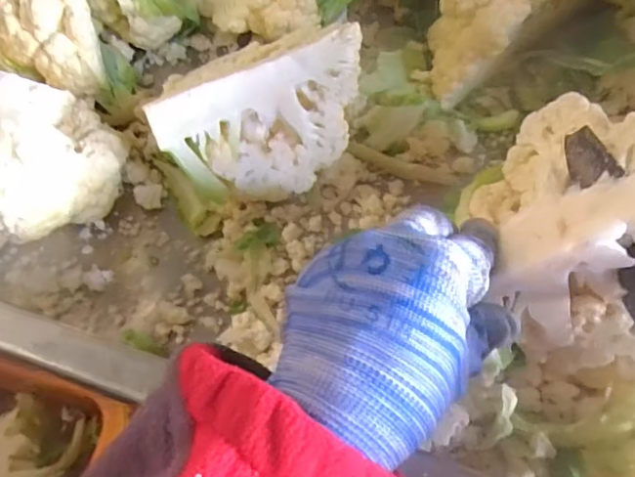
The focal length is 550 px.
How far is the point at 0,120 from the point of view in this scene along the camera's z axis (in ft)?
0.810

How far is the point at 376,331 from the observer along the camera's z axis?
0.602 feet

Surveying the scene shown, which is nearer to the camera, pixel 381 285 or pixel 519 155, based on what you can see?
pixel 381 285

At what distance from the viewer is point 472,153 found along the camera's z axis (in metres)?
0.350

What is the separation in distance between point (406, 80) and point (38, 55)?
0.224m

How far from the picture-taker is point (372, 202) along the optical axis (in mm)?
327

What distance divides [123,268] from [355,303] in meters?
0.184

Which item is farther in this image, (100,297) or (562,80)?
(562,80)

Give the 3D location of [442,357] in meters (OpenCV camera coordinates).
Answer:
(0.042, 0.040, 0.185)

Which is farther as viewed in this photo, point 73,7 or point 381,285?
point 73,7

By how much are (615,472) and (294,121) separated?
0.745 feet

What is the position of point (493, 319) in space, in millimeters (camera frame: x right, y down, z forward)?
(76, 35, 238)

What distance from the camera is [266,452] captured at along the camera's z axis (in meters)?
0.164

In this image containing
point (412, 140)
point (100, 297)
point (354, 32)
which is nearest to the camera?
point (354, 32)

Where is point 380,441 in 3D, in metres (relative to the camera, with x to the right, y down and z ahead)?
(0.020, 0.066, 0.178)

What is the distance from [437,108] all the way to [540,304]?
6.31 inches

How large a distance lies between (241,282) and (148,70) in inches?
7.11

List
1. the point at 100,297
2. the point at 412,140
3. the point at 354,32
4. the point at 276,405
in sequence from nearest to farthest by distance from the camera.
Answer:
the point at 276,405, the point at 354,32, the point at 100,297, the point at 412,140

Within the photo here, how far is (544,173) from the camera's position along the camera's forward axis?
25.3 centimetres

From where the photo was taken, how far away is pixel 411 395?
0.593 feet

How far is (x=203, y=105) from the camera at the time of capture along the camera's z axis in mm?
283

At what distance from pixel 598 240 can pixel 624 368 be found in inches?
2.91

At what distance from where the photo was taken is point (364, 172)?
34.3cm
